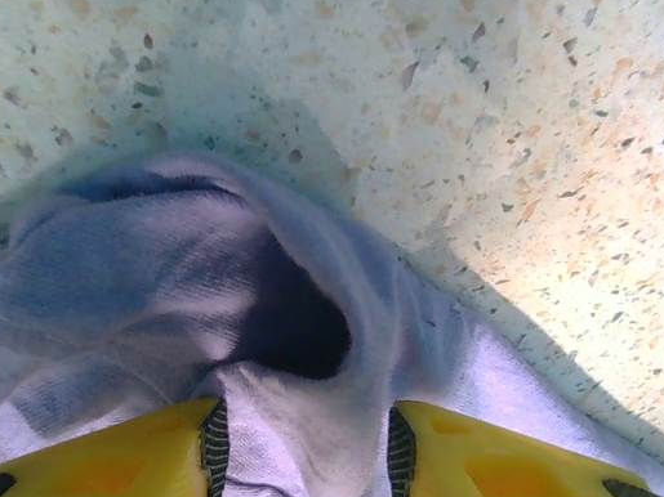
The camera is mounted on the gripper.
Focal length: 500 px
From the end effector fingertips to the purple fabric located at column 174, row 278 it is 4 cm.
